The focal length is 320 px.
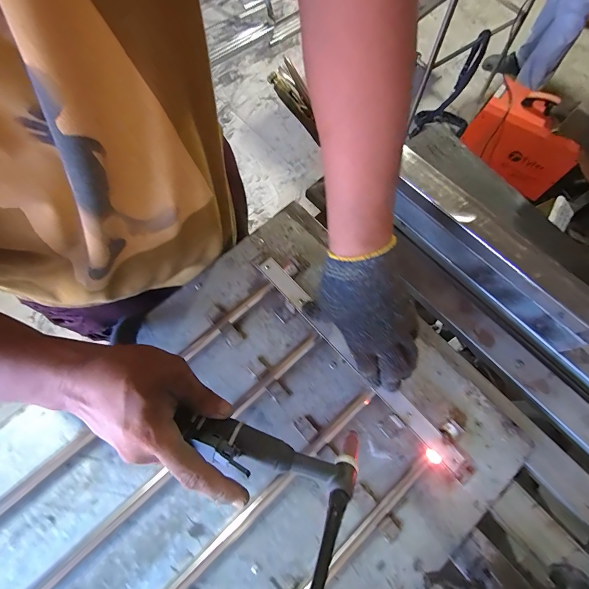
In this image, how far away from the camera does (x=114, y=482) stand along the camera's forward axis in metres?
0.39

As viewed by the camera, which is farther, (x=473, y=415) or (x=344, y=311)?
(x=473, y=415)

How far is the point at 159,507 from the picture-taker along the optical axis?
378 millimetres

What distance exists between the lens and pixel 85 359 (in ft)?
0.86

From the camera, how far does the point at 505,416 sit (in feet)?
1.35

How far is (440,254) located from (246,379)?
361mm

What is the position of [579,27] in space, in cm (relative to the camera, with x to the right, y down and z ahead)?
(124.4, -116.6, 137.9)

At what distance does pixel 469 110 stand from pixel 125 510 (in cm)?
236.7

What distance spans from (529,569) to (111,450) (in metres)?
0.55

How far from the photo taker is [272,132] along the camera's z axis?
169.6cm

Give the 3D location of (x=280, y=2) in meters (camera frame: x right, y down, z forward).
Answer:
(-0.091, -1.884, 2.035)

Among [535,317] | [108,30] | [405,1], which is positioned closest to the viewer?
[108,30]

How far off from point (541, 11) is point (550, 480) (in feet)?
7.50

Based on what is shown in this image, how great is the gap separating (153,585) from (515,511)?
17.15 inches

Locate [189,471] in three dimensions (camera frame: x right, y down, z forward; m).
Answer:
(-0.079, 0.133, 0.236)

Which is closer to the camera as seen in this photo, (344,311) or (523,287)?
(344,311)

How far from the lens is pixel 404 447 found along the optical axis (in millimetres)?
399

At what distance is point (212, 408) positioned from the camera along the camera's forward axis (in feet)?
0.95

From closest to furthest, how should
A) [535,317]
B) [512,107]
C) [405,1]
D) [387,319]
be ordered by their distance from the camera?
[405,1]
[387,319]
[535,317]
[512,107]

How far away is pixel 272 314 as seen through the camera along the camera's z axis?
0.46 meters

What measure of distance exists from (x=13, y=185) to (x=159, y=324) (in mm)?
241

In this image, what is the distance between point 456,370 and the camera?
0.43m

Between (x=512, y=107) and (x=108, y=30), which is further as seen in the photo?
(x=512, y=107)
